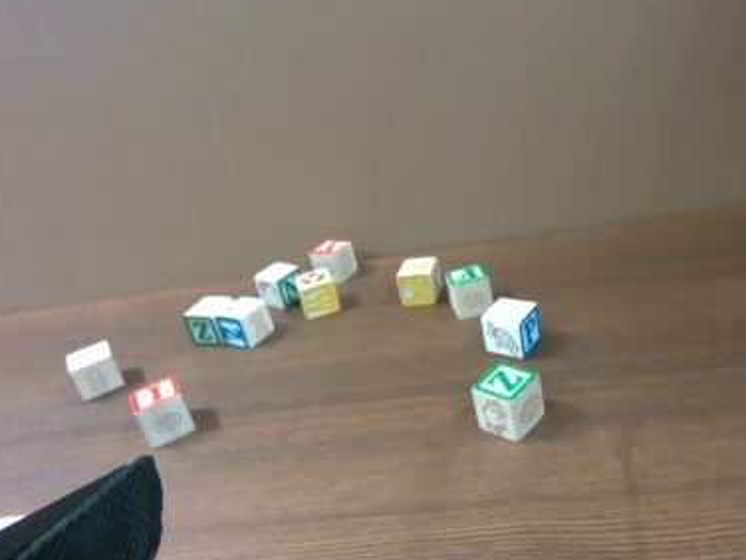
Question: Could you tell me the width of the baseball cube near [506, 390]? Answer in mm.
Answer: About 41 millimetres, judging by the image.

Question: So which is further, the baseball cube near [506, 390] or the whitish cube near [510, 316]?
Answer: The whitish cube sits farther back.

